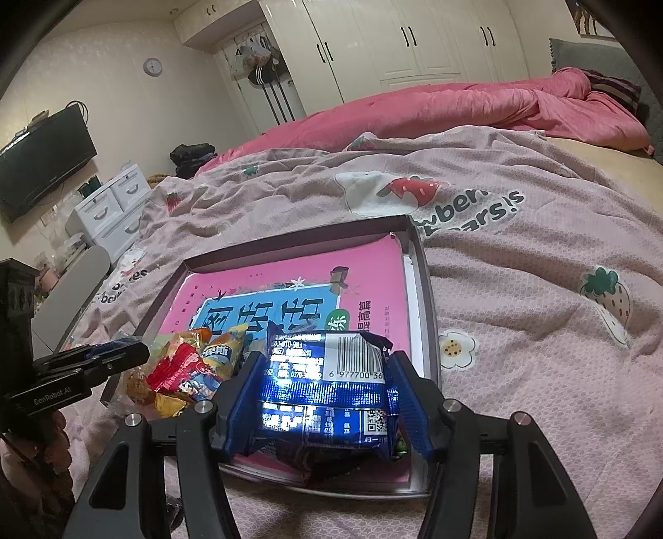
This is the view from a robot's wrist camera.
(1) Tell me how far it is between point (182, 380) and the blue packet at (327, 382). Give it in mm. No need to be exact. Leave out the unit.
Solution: 83
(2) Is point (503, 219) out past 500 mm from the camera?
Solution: no
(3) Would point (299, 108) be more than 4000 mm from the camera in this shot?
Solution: no
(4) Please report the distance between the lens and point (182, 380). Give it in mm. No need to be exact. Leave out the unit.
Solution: 117
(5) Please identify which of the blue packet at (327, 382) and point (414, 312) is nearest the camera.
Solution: blue packet at (327, 382)
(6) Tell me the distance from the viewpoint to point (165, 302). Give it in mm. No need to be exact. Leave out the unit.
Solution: 283
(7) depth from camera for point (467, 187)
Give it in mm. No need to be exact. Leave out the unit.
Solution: 225
